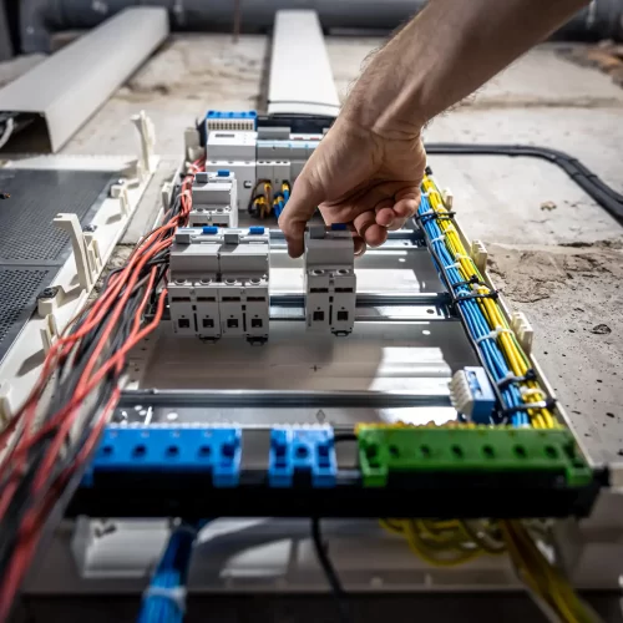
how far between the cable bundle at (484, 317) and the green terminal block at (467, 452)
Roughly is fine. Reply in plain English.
roughly 15 cm
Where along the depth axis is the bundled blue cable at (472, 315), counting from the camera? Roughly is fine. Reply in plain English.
Estimated at 60 cm.
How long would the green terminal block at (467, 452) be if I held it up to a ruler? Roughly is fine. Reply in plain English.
12 cm, roughly.
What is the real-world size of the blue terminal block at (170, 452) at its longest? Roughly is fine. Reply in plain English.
Approximately 8 cm.
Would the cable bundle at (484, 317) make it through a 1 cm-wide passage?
nope
